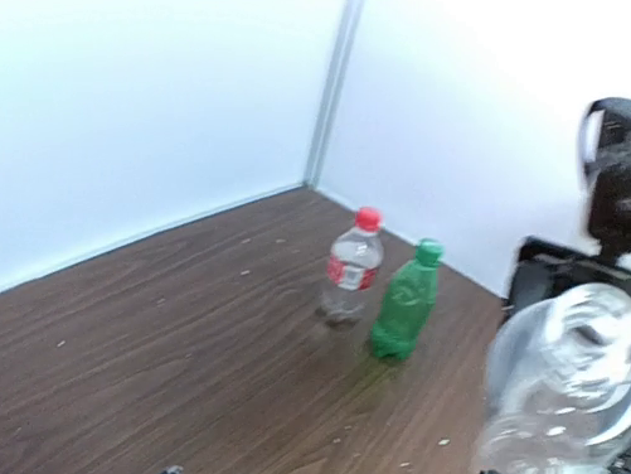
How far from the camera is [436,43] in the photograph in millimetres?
722

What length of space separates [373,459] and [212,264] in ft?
1.186

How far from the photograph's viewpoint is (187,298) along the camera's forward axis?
536 millimetres

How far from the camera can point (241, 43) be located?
647 mm

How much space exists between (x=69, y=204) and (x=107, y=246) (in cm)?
9.4

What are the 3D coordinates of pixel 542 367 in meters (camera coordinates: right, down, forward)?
(0.070, 0.039, 0.113)

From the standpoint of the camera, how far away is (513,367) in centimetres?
12.3

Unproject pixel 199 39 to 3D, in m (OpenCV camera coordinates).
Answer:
(-0.175, -0.302, 0.584)

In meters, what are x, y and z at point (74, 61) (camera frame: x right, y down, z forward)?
(-0.301, -0.227, 0.448)

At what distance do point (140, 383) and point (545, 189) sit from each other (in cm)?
68.6

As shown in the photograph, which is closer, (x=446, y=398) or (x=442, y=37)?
(x=446, y=398)

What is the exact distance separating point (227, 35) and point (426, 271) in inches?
18.66

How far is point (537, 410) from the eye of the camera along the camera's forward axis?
11.6cm

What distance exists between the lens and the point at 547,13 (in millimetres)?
579

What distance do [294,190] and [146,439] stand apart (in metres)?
0.623

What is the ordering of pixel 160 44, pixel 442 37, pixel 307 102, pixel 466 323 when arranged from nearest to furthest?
pixel 160 44
pixel 466 323
pixel 442 37
pixel 307 102

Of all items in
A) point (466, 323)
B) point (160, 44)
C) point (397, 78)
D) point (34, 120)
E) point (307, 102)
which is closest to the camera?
point (34, 120)

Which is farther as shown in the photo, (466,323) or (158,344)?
(466,323)

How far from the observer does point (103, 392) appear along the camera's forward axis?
0.382 m

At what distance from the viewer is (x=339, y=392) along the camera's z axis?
0.457m

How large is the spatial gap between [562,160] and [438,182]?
0.244m

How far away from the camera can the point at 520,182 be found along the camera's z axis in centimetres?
69.0

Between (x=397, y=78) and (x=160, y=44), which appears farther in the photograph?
(x=397, y=78)
